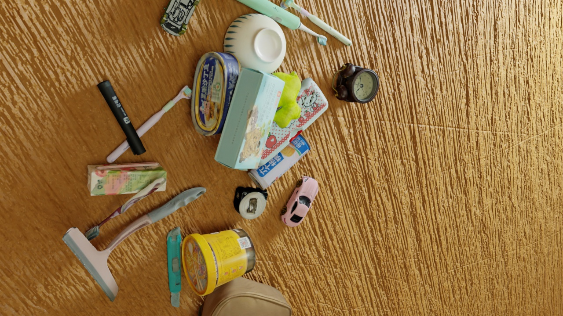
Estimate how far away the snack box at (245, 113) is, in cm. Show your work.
Edge pixels: (264, 72), (235, 169)
Physical span ≈ 17.9 cm
Apparent span = √((264 − 235)² + (169 − 72)²) = 101 px
Focal length ≈ 400 px
Distance from the camera = focal length × physical span / apparent span = 400 × 17.9 / 101 = 70.9 cm
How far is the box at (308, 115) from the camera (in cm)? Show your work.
Edge pixels: (326, 98), (259, 165)
Physical span ≈ 19.0 cm
Apparent span = √((326 − 259)² + (165 − 98)²) = 95 px
Distance from the camera = focal length × physical span / apparent span = 400 × 19.0 / 95 = 80.0 cm
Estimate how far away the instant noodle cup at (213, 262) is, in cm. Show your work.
Edge pixels: (181, 262), (255, 262)
Physical span ≈ 14.7 cm
Apparent span = 255 − 181 = 74 px
Distance from the camera = focal length × physical span / apparent span = 400 × 14.7 / 74 = 79.5 cm
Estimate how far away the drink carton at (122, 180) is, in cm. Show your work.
Edge pixels: (87, 180), (166, 176)
Physical span ≈ 13.6 cm
Apparent span = √((166 − 87)² + (180 − 176)²) = 79 px
Distance from the camera = focal length × physical span / apparent span = 400 × 13.6 / 79 = 68.9 cm
